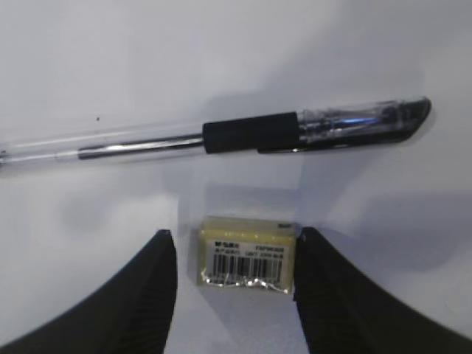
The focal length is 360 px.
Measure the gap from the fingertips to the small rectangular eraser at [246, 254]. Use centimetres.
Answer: 0.7 cm
